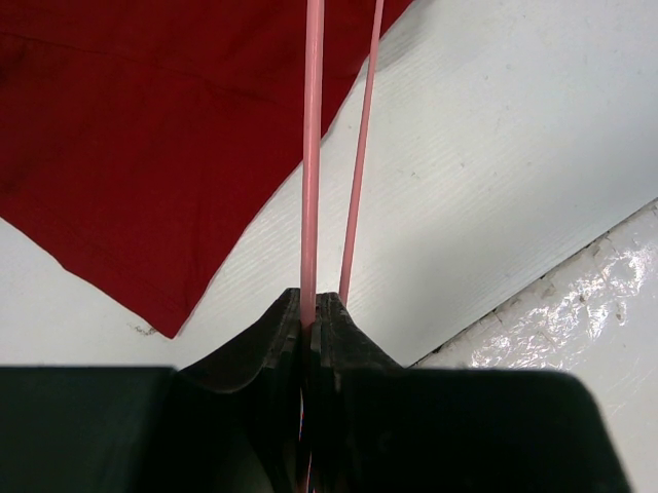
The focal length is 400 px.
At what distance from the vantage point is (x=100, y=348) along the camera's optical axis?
28.6 cm

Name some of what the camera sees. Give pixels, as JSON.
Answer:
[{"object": "hanger", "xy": [311, 153]}]

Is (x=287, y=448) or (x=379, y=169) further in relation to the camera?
(x=379, y=169)

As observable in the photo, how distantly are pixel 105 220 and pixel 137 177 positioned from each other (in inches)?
1.43

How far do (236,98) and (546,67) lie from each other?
0.21 metres

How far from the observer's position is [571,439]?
0.101 ft

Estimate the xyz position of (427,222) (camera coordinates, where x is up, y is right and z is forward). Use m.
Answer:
(0.022, 0.073, 0.288)

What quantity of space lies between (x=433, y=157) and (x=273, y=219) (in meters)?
0.12

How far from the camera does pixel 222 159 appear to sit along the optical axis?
0.866 ft

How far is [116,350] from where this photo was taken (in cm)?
28.8

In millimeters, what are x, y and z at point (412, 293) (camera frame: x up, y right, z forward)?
(-30, 65, 298)

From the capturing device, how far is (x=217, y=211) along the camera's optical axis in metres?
0.27

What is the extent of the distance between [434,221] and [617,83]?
16.0 cm

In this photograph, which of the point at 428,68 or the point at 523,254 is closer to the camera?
the point at 428,68

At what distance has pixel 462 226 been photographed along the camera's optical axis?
0.955ft

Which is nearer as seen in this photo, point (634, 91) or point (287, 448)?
point (287, 448)

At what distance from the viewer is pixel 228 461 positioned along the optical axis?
0.04 metres

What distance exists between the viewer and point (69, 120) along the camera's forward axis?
0.25m
